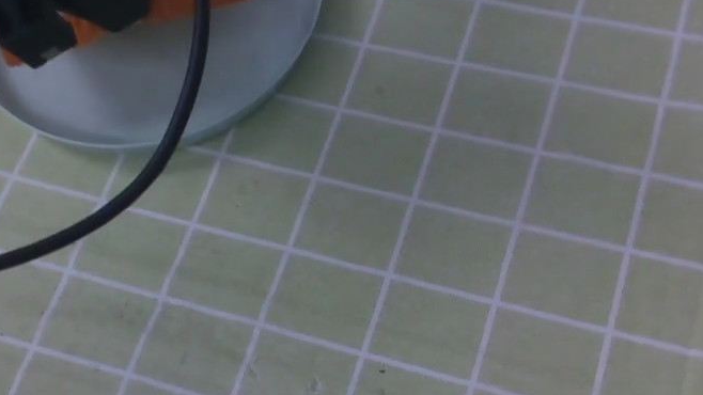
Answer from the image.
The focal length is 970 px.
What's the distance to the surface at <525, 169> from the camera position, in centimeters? Roughly 45.3 centimeters
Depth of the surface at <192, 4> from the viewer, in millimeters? Roughly 489 millimeters
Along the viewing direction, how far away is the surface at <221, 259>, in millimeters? Roughly 439 millimeters
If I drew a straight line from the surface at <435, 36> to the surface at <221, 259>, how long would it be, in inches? Roughly 6.2 inches
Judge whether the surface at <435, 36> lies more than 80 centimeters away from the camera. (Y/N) N
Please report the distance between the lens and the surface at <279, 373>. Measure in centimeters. Roughly 41.0 centimeters
